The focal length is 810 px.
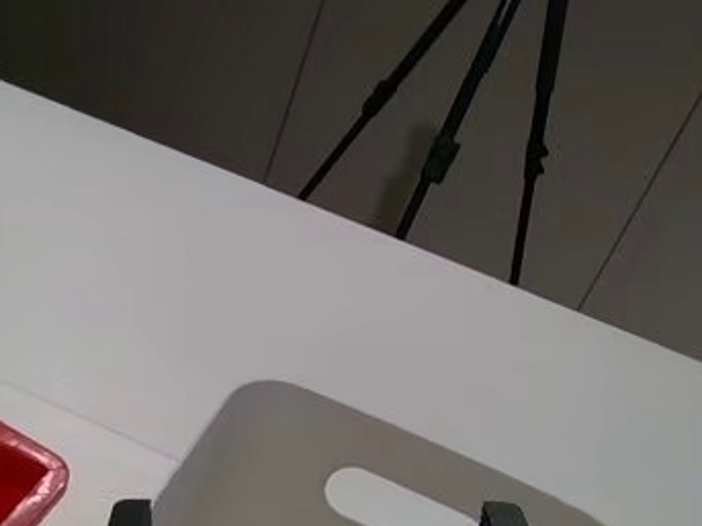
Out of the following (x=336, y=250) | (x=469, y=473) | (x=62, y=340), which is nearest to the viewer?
(x=469, y=473)

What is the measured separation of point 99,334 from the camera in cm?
59.9

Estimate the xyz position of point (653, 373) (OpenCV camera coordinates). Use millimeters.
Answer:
(286, 107, 790)

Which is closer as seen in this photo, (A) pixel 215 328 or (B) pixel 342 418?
(B) pixel 342 418

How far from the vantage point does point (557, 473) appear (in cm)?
63.8

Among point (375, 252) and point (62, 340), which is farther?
point (375, 252)

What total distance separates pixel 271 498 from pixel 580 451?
0.35m

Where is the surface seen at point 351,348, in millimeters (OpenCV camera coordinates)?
(-1, 75, 700)

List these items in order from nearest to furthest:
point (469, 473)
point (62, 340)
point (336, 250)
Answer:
1. point (469, 473)
2. point (62, 340)
3. point (336, 250)

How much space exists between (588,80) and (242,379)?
1270 millimetres

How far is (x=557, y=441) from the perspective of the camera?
678 millimetres

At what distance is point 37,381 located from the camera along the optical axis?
53.1cm

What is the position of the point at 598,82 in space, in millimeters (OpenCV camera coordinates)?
(485, -353, 1666)

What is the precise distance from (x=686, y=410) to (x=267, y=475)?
495mm

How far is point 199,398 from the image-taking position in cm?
58.0

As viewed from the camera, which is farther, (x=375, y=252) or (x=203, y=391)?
(x=375, y=252)

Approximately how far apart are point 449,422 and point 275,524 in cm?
26.3

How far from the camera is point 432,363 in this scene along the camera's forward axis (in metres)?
0.72

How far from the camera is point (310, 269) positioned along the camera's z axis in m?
0.78

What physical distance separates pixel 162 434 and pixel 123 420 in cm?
2.8

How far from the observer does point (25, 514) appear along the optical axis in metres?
0.31

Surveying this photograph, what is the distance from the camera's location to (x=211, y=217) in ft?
2.60

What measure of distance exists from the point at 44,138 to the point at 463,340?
1.537 ft
